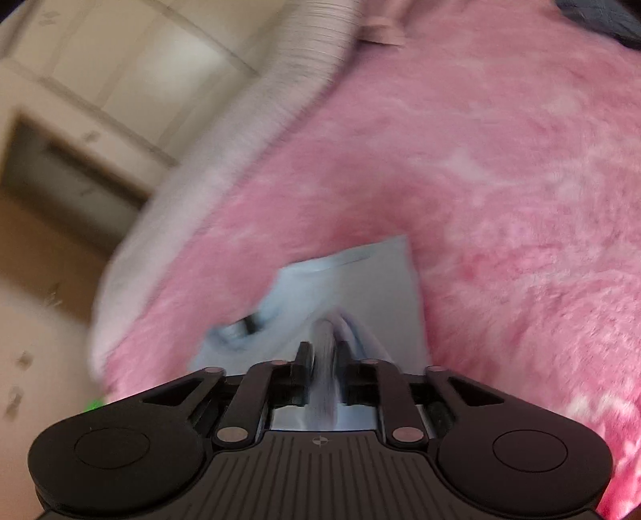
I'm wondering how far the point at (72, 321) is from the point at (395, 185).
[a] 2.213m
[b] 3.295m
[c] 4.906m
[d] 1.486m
a
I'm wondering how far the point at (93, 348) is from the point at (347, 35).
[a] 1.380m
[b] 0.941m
a
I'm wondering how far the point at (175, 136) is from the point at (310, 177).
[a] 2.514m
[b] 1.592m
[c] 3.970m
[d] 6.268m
b
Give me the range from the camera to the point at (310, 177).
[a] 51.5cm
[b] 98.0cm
a
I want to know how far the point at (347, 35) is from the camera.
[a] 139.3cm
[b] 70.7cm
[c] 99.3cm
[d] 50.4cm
d
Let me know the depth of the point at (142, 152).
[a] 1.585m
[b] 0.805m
a
